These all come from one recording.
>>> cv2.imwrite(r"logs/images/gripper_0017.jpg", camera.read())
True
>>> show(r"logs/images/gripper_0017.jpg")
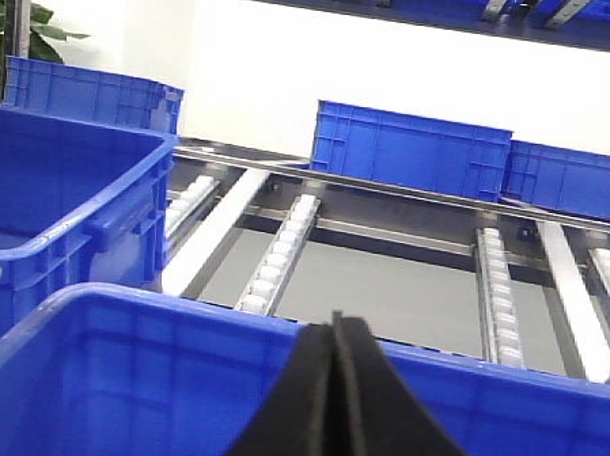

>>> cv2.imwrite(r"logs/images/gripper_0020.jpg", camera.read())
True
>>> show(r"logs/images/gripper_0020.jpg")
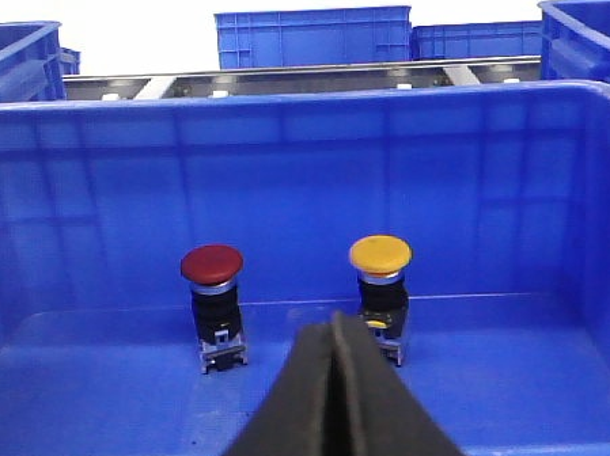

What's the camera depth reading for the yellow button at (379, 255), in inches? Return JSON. {"value_in": 16.2}
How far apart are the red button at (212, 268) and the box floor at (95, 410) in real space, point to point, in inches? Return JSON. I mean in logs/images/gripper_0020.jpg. {"value_in": 4.4}
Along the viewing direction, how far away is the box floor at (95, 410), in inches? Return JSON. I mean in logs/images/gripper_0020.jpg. {"value_in": 16.6}
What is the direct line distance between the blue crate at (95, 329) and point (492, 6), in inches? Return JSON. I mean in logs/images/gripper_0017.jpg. {"value_in": 63.0}
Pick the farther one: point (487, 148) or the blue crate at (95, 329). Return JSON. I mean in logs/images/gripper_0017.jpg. {"value": "point (487, 148)"}
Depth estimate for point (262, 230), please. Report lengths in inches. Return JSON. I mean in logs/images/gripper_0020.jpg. {"value_in": 18.7}
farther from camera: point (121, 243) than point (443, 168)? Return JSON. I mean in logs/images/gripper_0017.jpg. {"value": false}
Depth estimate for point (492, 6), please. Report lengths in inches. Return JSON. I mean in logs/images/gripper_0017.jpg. {"value_in": 69.8}
